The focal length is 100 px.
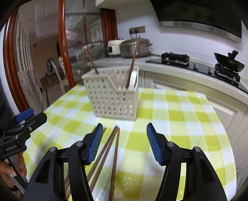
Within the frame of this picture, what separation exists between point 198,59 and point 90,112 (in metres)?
1.067

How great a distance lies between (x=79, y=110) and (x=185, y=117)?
1.327ft

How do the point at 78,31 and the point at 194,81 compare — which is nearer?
the point at 194,81

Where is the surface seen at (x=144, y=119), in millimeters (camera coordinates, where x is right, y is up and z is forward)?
(62, -55, 292)

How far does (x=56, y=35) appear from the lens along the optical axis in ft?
9.797

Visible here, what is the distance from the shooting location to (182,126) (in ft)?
0.809

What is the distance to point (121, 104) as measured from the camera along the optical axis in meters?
0.263

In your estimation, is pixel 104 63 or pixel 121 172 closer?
pixel 121 172

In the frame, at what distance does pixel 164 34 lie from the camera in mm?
802

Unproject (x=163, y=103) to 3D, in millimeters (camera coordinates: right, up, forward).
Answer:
(150, -6, 353)

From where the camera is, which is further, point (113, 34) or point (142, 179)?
point (113, 34)

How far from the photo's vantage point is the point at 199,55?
660 millimetres

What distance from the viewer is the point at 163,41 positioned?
0.865 metres

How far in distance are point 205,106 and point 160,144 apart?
39.1 centimetres

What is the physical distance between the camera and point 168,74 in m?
0.474

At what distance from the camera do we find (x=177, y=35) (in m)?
0.714

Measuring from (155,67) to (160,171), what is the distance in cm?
51.2
